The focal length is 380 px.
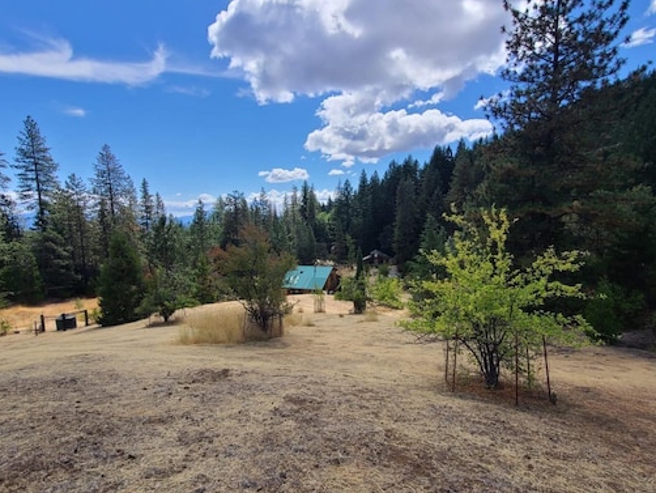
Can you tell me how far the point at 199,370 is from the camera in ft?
16.5

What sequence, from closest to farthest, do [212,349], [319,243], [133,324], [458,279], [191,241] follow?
[458,279], [212,349], [133,324], [191,241], [319,243]

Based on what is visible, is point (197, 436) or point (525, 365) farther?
point (525, 365)

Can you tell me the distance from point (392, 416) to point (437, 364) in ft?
10.3

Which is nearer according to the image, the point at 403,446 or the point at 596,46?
the point at 403,446

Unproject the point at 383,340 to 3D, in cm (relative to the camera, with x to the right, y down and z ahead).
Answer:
(129, 218, 853)

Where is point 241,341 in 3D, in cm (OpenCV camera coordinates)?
(-194, 216, 845)

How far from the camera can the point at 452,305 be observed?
14.0ft

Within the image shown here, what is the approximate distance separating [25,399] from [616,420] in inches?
234

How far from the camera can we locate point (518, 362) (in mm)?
4299

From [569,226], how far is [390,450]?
36.5 feet

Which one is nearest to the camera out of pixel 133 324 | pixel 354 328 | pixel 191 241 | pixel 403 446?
pixel 403 446

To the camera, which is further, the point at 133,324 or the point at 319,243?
the point at 319,243

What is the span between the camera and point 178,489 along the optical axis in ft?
7.15

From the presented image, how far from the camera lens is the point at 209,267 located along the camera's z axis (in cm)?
2378

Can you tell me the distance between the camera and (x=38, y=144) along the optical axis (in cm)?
3858

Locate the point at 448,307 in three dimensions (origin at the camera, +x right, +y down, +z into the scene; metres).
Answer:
(1.43, 0.73, 4.34)

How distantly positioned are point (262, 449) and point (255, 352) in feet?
15.0

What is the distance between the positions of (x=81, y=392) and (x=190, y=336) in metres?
4.73

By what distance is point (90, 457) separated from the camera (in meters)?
2.61

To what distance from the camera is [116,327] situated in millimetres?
15862

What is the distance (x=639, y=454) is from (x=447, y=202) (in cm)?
4514

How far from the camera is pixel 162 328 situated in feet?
40.8
